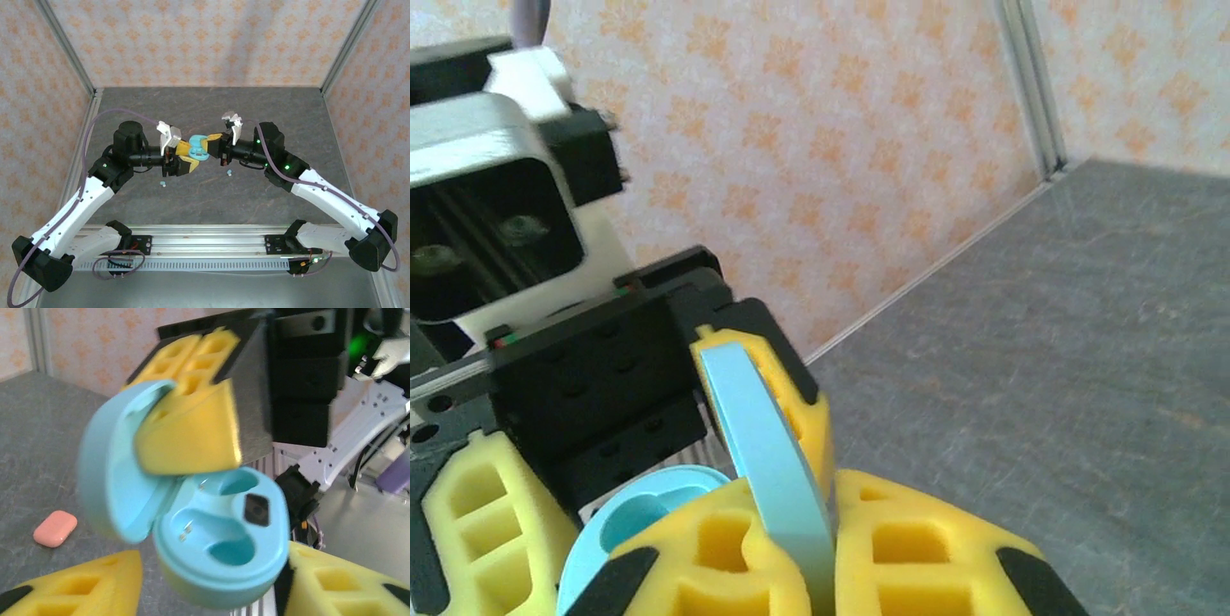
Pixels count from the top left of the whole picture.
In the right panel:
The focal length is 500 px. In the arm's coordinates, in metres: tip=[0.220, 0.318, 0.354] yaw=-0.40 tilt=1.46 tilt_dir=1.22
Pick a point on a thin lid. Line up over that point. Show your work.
Thin lid: pixel (762, 443)
Going straight down, the gripper lands at: (827, 491)
Offset right in the picture: about 0.001 m
Offset up in the picture: about -0.007 m, ignoring height (the point only appears above the landing spot because of the viewpoint)
Picture right, in the arm's axes = (cos(yaw), sin(yaw)) = (cos(-0.40), sin(-0.40)) = (0.921, -0.389)
Picture up, in the arm's axes = (-sin(yaw), cos(yaw)) = (0.389, 0.921)
Move = offset right * picture right + offset up * picture up = 0.001 * (0.921, -0.389) + (-0.007) * (0.389, 0.921) = (-0.002, -0.007) m
New position = tip + move = (0.220, 0.318) + (-0.002, -0.007) = (0.218, 0.311) m
Length of the move = sqrt((-0.002)^2 + (-0.007)^2) = 0.007 m
Lined up already (within 0.02 m)? 0.007 < 0.02, so yes
